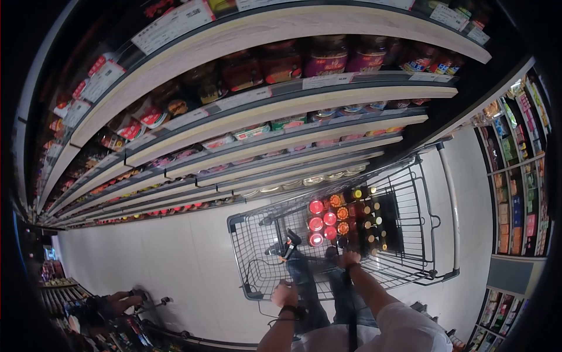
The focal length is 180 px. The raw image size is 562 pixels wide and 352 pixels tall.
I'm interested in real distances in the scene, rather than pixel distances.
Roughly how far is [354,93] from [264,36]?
0.208m

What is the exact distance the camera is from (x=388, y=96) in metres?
0.296

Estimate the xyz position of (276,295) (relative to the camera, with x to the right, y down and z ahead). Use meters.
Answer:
(-0.027, 0.430, 0.541)

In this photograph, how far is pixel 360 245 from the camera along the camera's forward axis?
2.416 feet

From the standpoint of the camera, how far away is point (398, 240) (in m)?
0.615

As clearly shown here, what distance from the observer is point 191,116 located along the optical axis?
0.937 ft

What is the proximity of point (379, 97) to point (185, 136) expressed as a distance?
1.275 ft

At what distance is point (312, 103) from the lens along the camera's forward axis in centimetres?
29.8

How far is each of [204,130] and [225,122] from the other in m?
0.046

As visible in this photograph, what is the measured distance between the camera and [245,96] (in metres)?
0.281

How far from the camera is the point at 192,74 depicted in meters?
0.235

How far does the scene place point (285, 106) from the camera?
29.6 centimetres

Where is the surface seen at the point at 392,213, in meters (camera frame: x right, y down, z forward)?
(0.453, 0.160, 0.646)

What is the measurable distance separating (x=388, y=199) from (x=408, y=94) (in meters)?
0.491

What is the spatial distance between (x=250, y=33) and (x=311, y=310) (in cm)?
85.7

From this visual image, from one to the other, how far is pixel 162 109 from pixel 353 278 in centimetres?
72.6

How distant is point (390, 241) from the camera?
65.5 centimetres

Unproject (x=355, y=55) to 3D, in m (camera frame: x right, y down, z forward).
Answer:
(0.118, -0.198, 0.233)
